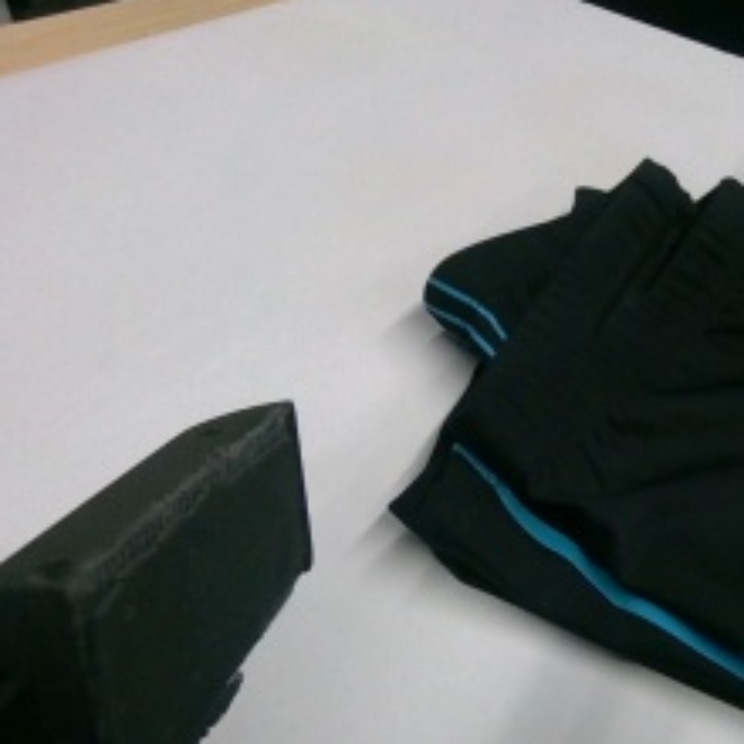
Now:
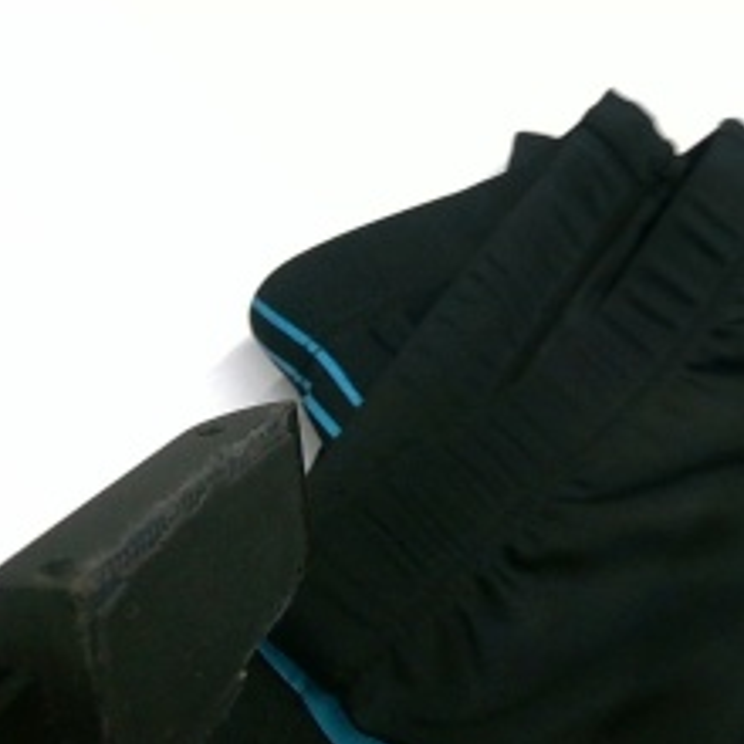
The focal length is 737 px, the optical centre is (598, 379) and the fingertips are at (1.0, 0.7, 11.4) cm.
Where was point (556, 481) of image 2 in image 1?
[632, 386]
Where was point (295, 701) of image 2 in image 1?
[490, 489]
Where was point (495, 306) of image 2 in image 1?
[581, 288]
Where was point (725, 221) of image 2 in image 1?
[727, 241]
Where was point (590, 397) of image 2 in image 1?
[645, 344]
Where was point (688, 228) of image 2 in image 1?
[703, 244]
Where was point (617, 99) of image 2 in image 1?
[651, 164]
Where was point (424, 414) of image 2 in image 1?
[545, 346]
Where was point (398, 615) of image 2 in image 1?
[551, 443]
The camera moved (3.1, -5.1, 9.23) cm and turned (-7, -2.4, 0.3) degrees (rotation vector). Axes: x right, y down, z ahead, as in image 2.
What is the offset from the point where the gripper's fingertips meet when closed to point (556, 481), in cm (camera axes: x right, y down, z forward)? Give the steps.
Match in image 1: (632, 386)
Lens distortion: small
Without the rotation = (632, 386) rotated by (7, 2.4, -0.3) degrees = (663, 295)
Shift in y = 295 - 481 = -186 px
Pixels from centre = 295 - 379 = -84 px
Depth = (focal length * move down - pixels from centre * move ahead) / shift = (737 * (-5.1) - (-84) * 9.23) / (-186) = (-3758.7 - (-775.32)) / (-186) = -2983.38 / (-186) = 16.0 cm
Right of the camera = (x - centre x) * depth / focal length = (556 - 598) * 16.0 / 737 = -0.9 cm
Down from the camera = (y - centre y) * depth / focal length = (481 - 379) * 16.0 / 737 = 2.2 cm
Offset = (right, down, depth) - fingertips = (-0.9, 2.2, 16.0) - (1.0, 0.7, 11.4) = (-1.9, 1.5, 4.6) cm
Between the fingers? no
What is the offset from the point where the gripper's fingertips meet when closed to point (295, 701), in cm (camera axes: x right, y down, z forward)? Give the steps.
Match in image 1: (490, 489)
Lens distortion: small
Without the rotation = (490, 489) rotated by (7, 2.4, -0.3) degrees = (523, 398)
Shift in y = 398 - 701 = -303 px
Pixels from centre = 398 - 379 = 19 px
Depth = (focal length * move down - pixels from centre * move ahead) / shift = (737 * (-5.1) - 19 * 9.23) / (-303) = (-3758.7 - 175.37) / (-303) = -3934.07 / (-303) = 13.0 cm
Right of the camera = (x - centre x) * depth / focal length = (295 - 598) * 13.0 / 737 = -5.3 cm
Down from the camera = (y - centre y) * depth / focal length = (701 - 379) * 13.0 / 737 = 5.7 cm
Offset = (right, down, depth) - fingertips = (-5.3, 5.7, 13.0) - (1.0, 0.7, 11.4) = (-6.3, 5.0, 1.6) cm
Between the fingers? no
